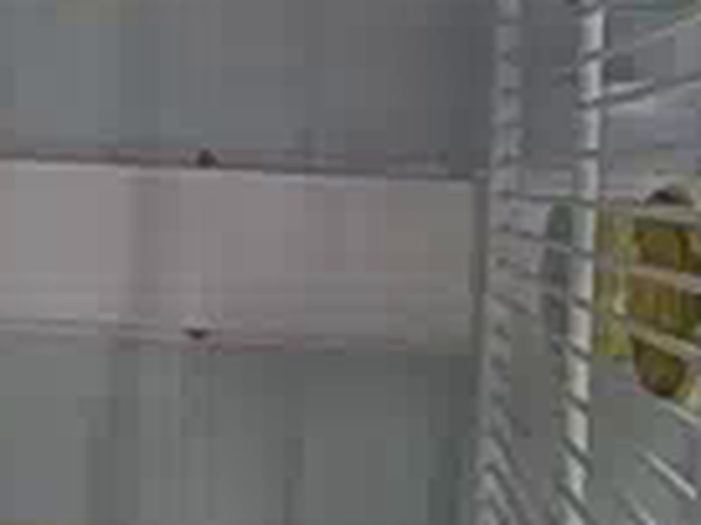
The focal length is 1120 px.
Question: Please identify which of the surface at 342,33 and the surface at 652,368 is nearest the camera.
Answer: The surface at 652,368.

Question: Which is nearer to us in this shot, the surface at 595,316 or the surface at 275,64?
Answer: The surface at 595,316.

Question: In this picture, how far from the camera is the surface at 48,193? Round it.
Answer: Approximately 23 inches.

Question: If you stretched a string from the surface at 48,193 straight to the surface at 342,33, how long would it be? Round it.
Answer: Approximately 7 inches.

Question: Give me the depth of the surface at 358,12. Round it.
Answer: Approximately 23 inches.

Question: what depth is the surface at 353,100 at
Round it.
Answer: Approximately 23 inches.

